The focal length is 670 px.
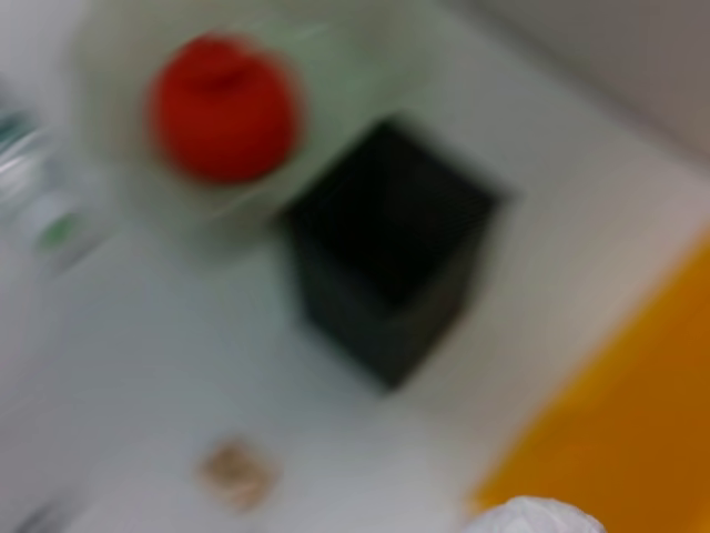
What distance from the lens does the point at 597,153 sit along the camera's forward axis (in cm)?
41.6

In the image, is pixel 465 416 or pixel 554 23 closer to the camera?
pixel 465 416

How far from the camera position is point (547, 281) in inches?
15.04

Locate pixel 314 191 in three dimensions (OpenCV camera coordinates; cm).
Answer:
(-2.0, -3.2, 28.4)

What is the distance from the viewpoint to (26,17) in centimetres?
47.9

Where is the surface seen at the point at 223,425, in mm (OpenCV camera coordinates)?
(-72, 82, 351)

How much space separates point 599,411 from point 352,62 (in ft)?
0.86

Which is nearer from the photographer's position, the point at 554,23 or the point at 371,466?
the point at 371,466

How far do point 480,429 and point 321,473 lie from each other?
8.5 cm

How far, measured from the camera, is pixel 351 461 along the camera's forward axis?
1.122ft

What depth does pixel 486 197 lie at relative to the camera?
0.29m

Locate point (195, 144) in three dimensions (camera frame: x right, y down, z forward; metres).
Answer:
(-0.094, -0.070, 0.381)

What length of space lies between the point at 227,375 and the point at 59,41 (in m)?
0.28

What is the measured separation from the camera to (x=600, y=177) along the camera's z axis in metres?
0.41

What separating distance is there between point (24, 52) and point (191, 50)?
171mm

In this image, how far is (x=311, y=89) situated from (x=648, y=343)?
0.830 feet

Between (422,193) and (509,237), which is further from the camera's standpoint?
(509,237)

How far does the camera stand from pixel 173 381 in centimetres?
36.2

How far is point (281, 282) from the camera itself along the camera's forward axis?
1.266ft

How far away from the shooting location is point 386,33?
449mm

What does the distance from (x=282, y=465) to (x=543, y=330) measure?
157 millimetres
